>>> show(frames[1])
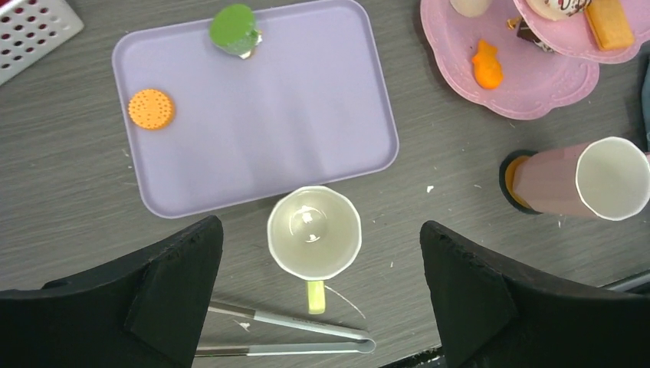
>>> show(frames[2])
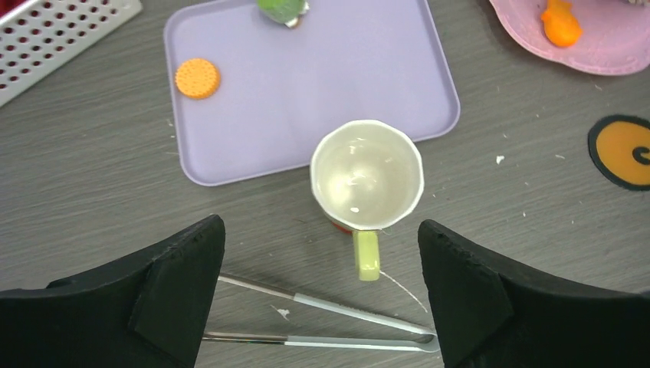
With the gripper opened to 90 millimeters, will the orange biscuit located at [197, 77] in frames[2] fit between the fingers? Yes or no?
Yes.
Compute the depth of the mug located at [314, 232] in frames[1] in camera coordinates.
394 millimeters.
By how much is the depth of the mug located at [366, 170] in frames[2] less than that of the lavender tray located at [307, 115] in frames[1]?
68 millimeters.
